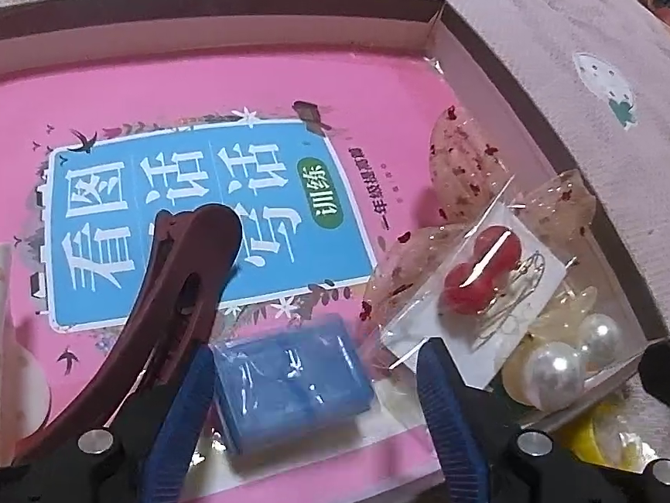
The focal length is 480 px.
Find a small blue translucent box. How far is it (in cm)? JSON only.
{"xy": [285, 384], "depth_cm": 12.5}
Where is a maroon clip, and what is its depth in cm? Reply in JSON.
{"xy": [195, 248], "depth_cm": 14.0}
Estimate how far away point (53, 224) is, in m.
0.159
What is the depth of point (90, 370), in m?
0.136
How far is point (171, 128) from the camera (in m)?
0.197
